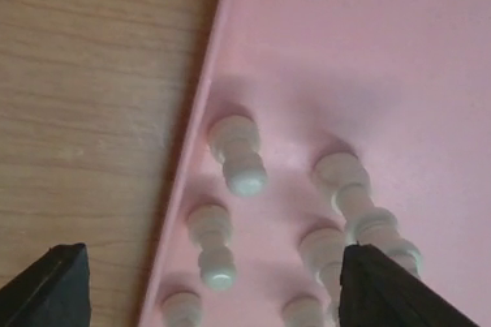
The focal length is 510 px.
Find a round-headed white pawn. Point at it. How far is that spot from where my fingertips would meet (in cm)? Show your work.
Where the fingertips would meet: pixel (216, 276), depth ≈ 9.5 cm
Round-headed white pawn: pixel (210, 223), depth ≈ 17.0 cm
Ahead = object depth − fingertip depth = 17.0 − 9.5 = 7.5 cm
Right of the fingertips ≈ -0.1 cm
Down from the fingertips ≈ 0.9 cm
Distance = √(ahead² + right² + down²) = √(7.5² + (-0.1)² + 0.9²) = 7.6 cm
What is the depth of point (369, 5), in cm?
15.0
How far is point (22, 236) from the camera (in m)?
0.17
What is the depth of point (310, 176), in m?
0.17
